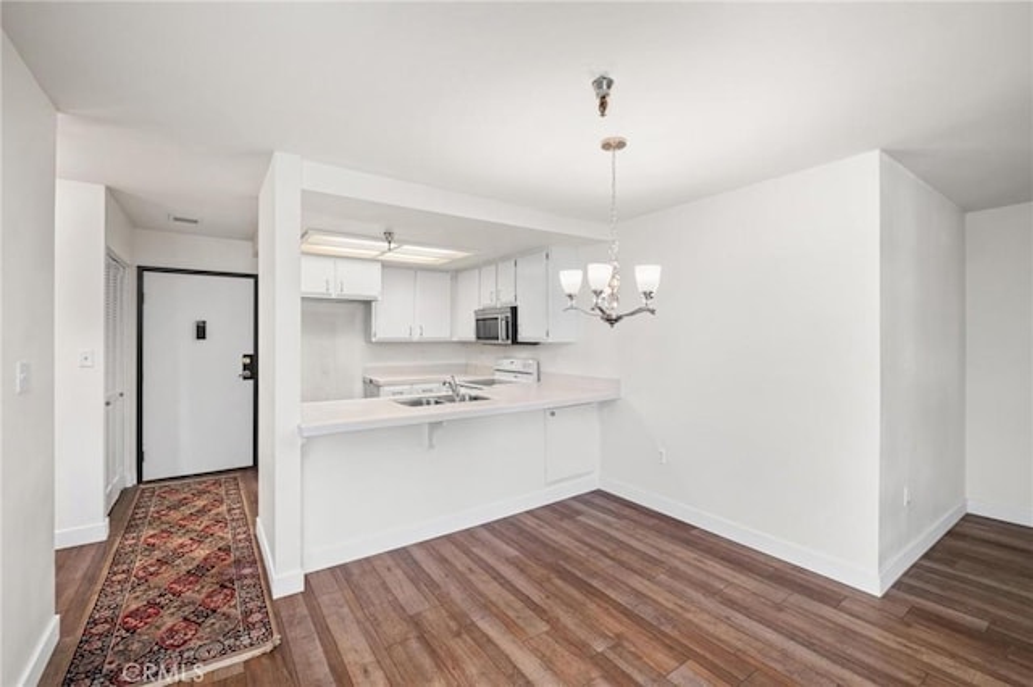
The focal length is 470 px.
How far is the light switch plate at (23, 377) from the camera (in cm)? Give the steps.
Edge pixels: (23, 361), (22, 393)
True span ≈ 12.4 cm
Apparent span = √((23 − 22)² + (393 − 361)²) = 32 px
Distance from the camera = focal length × true span ÷ apparent span = 470 × 12.4 ÷ 32 = 182.1 cm
